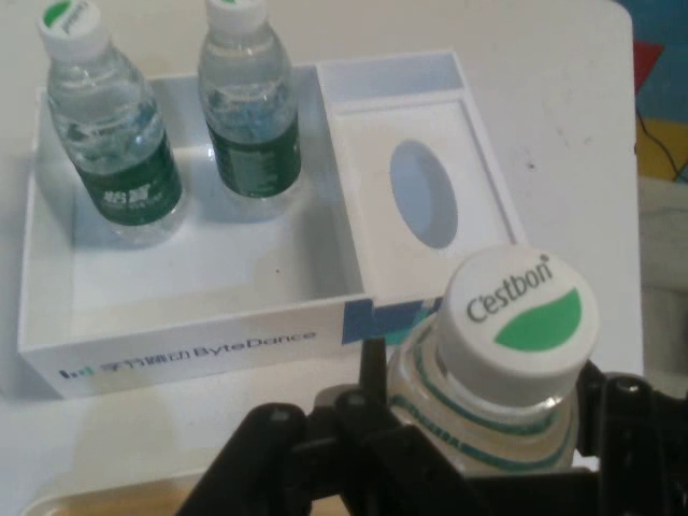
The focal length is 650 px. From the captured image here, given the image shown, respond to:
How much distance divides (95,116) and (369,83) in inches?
8.51

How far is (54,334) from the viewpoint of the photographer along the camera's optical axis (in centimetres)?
40.2

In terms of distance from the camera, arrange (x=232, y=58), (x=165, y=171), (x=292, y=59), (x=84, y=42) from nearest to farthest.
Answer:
1. (x=84, y=42)
2. (x=232, y=58)
3. (x=165, y=171)
4. (x=292, y=59)

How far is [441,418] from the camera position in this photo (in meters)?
0.147

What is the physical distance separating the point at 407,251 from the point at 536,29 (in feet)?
1.108

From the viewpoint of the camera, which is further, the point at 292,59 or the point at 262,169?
the point at 292,59

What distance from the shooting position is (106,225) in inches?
17.89

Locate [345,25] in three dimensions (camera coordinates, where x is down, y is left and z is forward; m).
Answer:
(-0.217, -0.001, 0.609)

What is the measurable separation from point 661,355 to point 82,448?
0.941 metres

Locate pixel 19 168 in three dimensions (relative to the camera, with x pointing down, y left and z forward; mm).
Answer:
(-69, 249, 504)

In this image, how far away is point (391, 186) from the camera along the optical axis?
0.427 m

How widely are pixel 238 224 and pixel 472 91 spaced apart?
0.243m

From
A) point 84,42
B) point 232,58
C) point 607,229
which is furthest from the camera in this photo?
point 607,229

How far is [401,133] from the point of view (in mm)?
448

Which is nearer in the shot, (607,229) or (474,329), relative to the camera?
(474,329)

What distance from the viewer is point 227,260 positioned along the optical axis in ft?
1.542

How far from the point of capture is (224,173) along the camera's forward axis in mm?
451

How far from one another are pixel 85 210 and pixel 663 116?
923 mm

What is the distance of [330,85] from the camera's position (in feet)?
1.611

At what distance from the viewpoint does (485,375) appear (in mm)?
134

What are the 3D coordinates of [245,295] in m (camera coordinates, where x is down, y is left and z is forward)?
(0.027, 0.070, 0.457)

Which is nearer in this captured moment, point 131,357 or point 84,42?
point 84,42

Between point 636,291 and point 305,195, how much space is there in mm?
255
